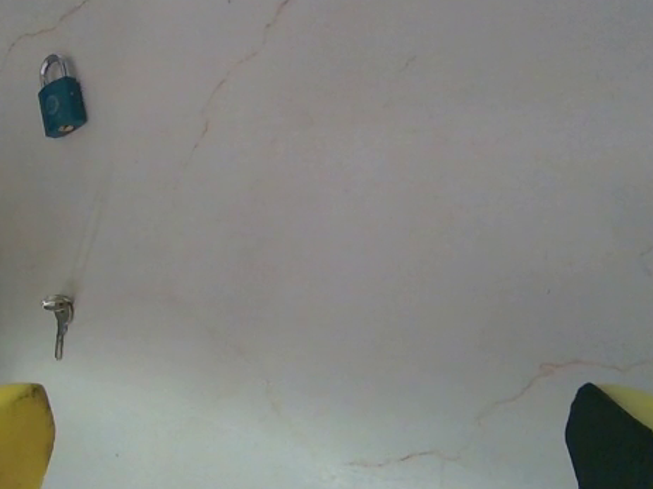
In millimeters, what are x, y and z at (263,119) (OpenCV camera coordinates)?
(-26, -52, 225)

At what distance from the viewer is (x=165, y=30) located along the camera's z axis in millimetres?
249

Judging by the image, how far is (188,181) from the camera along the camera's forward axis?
0.246 meters

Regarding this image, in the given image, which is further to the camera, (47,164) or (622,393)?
(47,164)

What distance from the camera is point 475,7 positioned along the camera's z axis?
7.18 inches

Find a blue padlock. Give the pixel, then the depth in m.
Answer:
(64, 102), 0.272 m

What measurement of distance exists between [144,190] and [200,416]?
0.351 ft

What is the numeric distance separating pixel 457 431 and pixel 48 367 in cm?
22.4

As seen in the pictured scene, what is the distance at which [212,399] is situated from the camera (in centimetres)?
24.4

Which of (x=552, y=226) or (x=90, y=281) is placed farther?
(x=90, y=281)

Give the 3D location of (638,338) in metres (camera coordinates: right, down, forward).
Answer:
(0.091, 0.027, 0.166)

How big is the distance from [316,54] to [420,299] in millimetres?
101

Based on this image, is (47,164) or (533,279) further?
(47,164)

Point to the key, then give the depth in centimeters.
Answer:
[61,317], 29.1 centimeters

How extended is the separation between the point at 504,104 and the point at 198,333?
0.158m

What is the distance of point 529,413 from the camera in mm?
181

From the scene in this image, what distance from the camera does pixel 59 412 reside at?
0.297 meters

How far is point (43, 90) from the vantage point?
0.277 m

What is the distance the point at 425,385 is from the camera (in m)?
0.198
